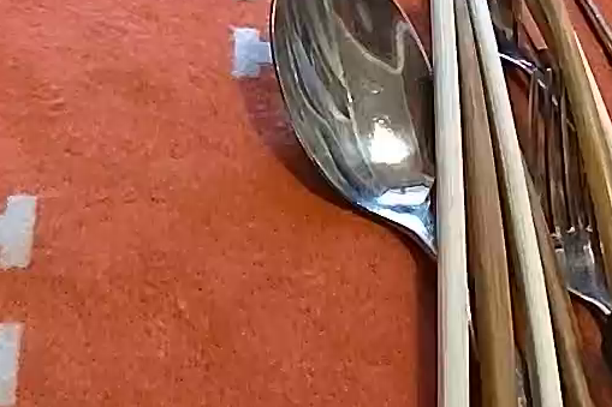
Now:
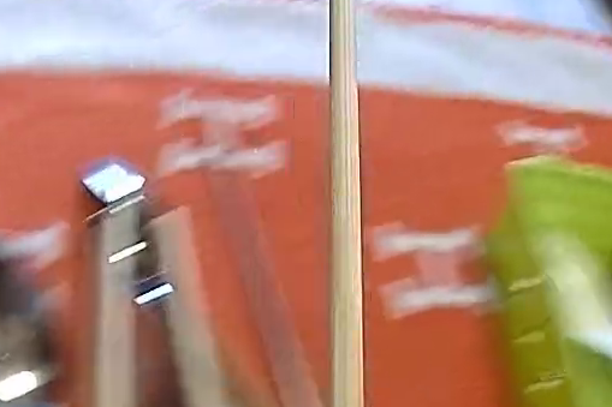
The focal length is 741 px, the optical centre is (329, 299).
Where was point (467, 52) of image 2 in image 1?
out of view
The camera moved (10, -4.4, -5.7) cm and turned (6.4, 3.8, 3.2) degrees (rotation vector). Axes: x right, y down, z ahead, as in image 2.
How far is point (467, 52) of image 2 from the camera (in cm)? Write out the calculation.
Same point in image 1: out of view, so can't triangulate
Estimated depth ≈ 39.9 cm
